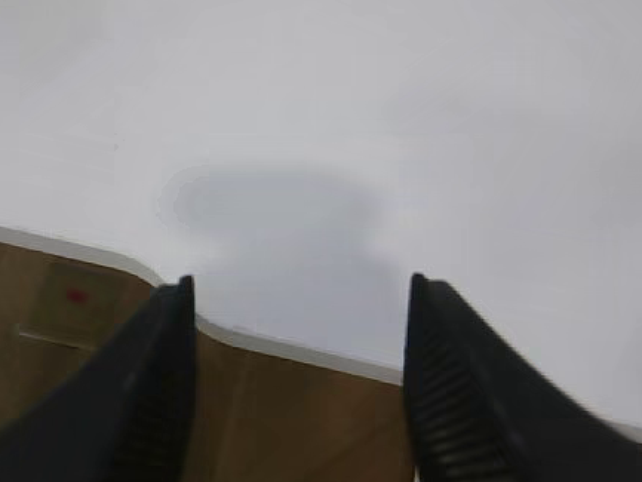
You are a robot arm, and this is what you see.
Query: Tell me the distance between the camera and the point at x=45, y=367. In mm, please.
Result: 1164 mm
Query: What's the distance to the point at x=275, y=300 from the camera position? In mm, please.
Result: 339 mm
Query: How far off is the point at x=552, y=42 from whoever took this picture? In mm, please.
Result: 453 mm
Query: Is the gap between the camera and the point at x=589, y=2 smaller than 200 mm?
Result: No
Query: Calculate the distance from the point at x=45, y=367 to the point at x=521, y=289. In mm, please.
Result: 979 mm
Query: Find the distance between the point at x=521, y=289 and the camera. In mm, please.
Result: 359 mm
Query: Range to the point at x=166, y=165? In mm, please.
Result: 367 mm
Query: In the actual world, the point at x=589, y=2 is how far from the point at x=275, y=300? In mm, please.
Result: 307 mm
